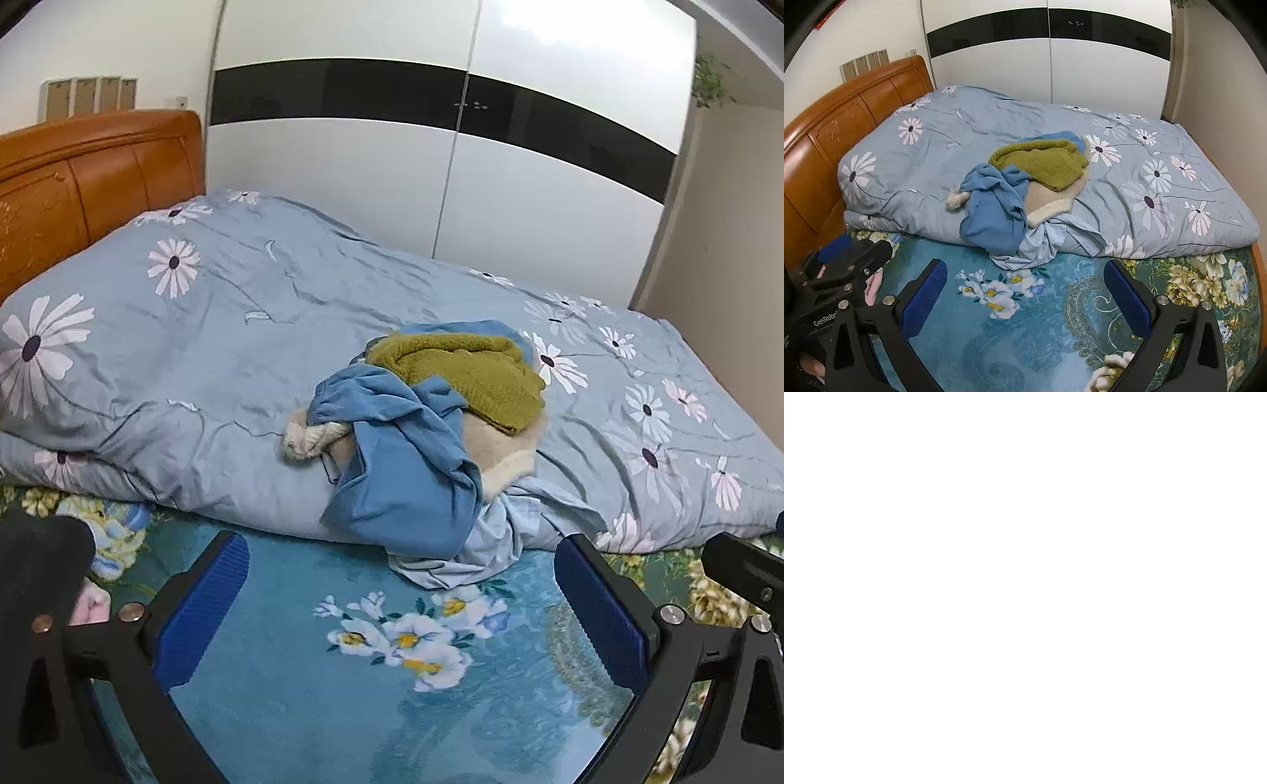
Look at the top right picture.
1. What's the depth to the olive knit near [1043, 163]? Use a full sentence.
The z-distance from the camera to the olive knit near [1043, 163] is 54.6 centimeters.
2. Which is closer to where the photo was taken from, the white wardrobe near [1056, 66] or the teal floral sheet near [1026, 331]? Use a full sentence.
Of the two, the white wardrobe near [1056, 66] and the teal floral sheet near [1026, 331], the one nearest the camera is the teal floral sheet.
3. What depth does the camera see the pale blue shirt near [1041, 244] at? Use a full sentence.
Looking through the camera, the pale blue shirt near [1041, 244] is about 44.8 centimeters away.
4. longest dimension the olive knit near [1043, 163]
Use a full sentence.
The actual length of the olive knit near [1043, 163] is close to 25.7 centimeters.
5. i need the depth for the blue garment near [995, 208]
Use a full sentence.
The blue garment near [995, 208] lies at roughly 47.5 centimeters from the camera.
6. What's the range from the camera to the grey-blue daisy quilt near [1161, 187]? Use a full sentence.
From the viewpoint of this photo, the grey-blue daisy quilt near [1161, 187] is 54.2 centimeters away.
